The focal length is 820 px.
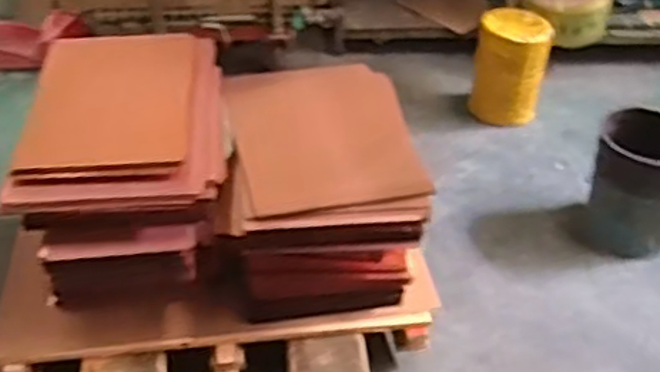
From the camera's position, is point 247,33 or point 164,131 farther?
point 247,33

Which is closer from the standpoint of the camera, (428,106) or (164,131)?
(164,131)

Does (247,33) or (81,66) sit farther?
(247,33)

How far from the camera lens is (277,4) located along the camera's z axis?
276.5 cm

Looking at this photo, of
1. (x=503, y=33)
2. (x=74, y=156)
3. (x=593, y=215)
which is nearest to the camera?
(x=74, y=156)

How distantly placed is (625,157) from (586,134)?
1.662ft

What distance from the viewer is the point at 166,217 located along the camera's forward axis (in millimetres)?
1622

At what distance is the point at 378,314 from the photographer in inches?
72.42

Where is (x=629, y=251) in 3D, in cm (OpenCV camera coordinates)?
(81.8, 18.0, 220.8)

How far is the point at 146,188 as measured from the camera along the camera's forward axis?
160.6 centimetres

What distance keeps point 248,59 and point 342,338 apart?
133.3cm

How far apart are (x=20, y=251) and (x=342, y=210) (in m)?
0.739

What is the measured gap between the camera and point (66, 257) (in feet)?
5.217

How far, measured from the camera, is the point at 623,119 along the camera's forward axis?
7.279ft

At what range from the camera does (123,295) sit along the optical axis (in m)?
1.754

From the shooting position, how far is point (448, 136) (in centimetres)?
270.2

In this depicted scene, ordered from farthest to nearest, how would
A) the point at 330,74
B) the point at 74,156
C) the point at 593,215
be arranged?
the point at 593,215
the point at 330,74
the point at 74,156

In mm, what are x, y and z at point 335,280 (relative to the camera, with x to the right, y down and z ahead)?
(13, 194, 1728)

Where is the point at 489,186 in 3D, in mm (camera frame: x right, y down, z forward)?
(491, 0, 2500)

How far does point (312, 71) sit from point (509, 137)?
3.388 ft

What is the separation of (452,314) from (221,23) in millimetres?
1237

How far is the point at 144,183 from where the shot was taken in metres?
1.605

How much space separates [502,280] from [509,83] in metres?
0.826
